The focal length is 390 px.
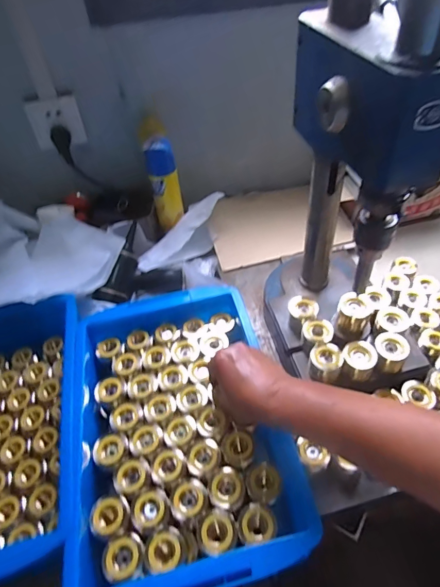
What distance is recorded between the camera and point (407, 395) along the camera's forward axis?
1.704 feet

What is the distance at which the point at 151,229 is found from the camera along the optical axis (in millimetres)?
760

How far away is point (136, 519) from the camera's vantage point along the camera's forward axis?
0.43 metres

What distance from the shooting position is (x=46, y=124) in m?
0.67

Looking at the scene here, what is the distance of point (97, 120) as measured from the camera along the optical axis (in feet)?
2.28

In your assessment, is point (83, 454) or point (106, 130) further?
point (106, 130)

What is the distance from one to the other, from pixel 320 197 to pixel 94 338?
37.7 centimetres

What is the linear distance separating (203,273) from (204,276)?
0.77 inches

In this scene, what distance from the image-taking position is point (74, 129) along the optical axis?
0.69 metres

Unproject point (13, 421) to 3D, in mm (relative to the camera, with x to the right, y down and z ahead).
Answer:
(-288, 178, 560)

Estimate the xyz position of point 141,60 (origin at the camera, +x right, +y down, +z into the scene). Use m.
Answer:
(-0.134, -0.398, 0.649)

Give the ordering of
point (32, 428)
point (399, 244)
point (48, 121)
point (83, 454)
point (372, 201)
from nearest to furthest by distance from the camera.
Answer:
point (372, 201)
point (83, 454)
point (32, 428)
point (48, 121)
point (399, 244)

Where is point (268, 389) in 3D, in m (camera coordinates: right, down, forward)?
(0.048, 0.095, 0.396)

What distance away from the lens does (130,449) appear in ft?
1.56

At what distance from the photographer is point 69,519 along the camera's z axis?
40.1cm

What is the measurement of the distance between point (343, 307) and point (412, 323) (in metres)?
0.18

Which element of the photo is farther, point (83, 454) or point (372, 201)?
point (83, 454)

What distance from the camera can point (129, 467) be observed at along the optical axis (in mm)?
458

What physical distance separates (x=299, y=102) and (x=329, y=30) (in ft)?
0.32

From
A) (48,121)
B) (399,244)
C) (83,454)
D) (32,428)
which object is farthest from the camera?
(399,244)

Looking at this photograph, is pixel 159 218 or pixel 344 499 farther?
pixel 159 218

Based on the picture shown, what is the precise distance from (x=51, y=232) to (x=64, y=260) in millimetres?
66

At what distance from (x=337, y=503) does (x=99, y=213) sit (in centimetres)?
62.8
